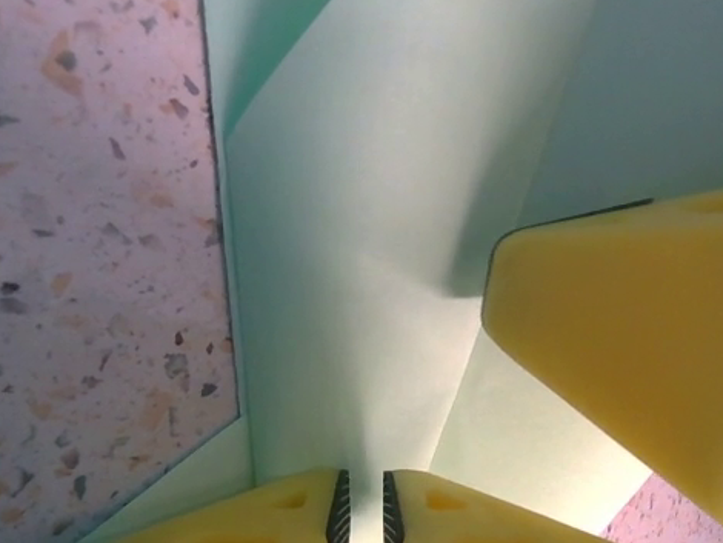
Query: How far does the camera sit from pixel (85, 526)? No need to be exact. Reply in plain English.
Result: I'd estimate 3 inches.
Query: Estimate the distance from the camera to pixel (420, 13). No need to be exact. Reply in plain English.
Result: It's about 4 inches away.
Query: distance from camera to pixel (225, 46)? No need to be exact. Reply in plain English.
Result: Maybe 3 inches.
Query: From the camera, how far is pixel (34, 426)? No need to be exact. Reply in plain English.
Result: Approximately 3 inches.
